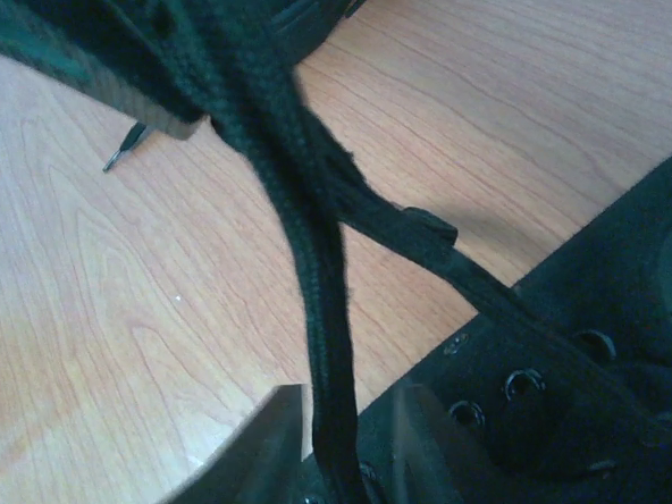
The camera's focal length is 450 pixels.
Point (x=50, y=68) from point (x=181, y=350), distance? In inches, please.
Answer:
6.7 inches
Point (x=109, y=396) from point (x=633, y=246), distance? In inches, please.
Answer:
9.0 inches
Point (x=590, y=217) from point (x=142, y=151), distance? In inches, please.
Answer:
10.3 inches
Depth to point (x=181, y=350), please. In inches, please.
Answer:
8.4 inches
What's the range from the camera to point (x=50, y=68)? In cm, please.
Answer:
6.2 centimeters
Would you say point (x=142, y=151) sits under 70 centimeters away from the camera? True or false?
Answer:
true
